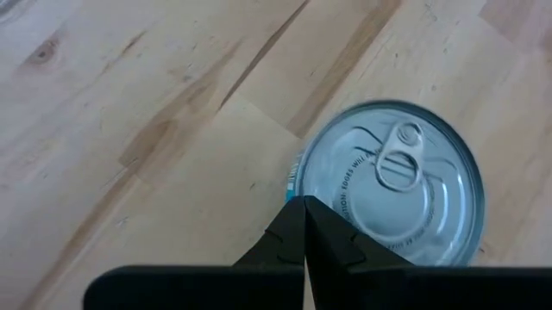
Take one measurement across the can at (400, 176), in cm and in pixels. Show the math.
Actual span ≈ 9.1 cm
Edge pixels: (317, 134), (484, 219)
Span in pixels = sqrt((484 - 317)^2 + (219 - 134)^2) = 187 px
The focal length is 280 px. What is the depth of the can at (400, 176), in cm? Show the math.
Distance from the camera = focal length * actual span / span in pixels = 280 * 9.1 / 187 = 13.6 cm
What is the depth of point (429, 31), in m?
0.167
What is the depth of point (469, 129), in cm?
16.3
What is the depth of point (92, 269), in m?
0.127
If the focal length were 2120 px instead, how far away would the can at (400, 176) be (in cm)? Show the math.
Distance from the camera = focal length * actual span / span in pixels = 2120 * 9.1 / 187 = 103.2 cm
